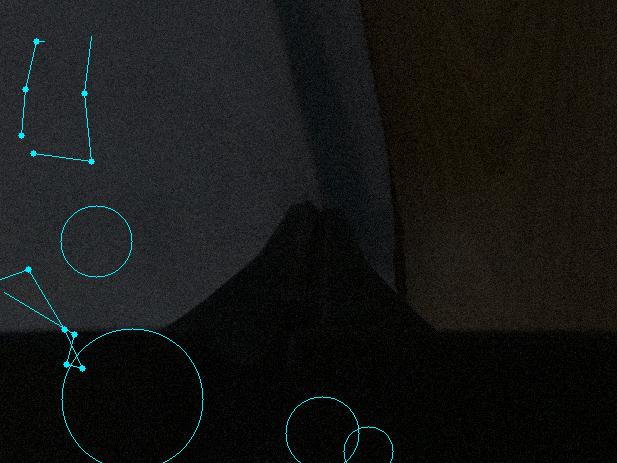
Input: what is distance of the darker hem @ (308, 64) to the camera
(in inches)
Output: 6.3 in
